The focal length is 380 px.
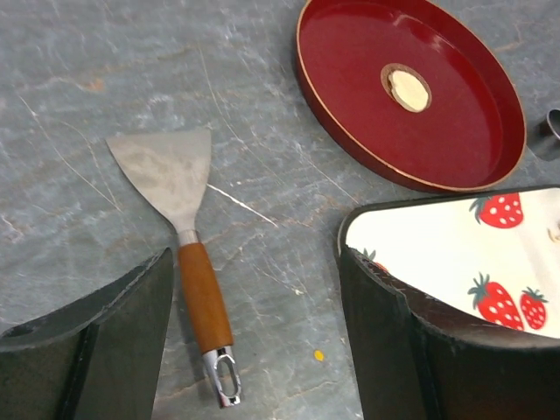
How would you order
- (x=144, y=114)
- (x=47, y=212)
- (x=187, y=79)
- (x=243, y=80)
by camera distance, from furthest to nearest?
(x=243, y=80), (x=187, y=79), (x=144, y=114), (x=47, y=212)

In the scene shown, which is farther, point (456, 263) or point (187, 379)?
point (456, 263)

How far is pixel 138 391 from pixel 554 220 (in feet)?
1.634

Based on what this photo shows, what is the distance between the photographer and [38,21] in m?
0.331

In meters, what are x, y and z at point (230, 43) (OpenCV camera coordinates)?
(-0.053, -0.177, 0.399)

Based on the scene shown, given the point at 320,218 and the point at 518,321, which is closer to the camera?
the point at 320,218

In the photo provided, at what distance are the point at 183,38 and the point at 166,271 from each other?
0.322 metres

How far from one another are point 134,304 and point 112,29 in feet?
1.139

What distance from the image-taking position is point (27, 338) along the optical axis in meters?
0.065

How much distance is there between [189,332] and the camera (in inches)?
10.51

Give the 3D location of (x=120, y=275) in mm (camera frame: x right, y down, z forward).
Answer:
(-115, 47, 267)

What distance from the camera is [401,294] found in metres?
0.099

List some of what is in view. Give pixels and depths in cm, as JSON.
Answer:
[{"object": "metal scraper", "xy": [175, 175], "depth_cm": 30.9}]

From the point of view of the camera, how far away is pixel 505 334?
2.89 inches

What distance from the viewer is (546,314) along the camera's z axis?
0.385 m

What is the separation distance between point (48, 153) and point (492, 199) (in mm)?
428

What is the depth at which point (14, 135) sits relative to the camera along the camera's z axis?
0.282 metres

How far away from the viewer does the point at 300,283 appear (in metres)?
0.312
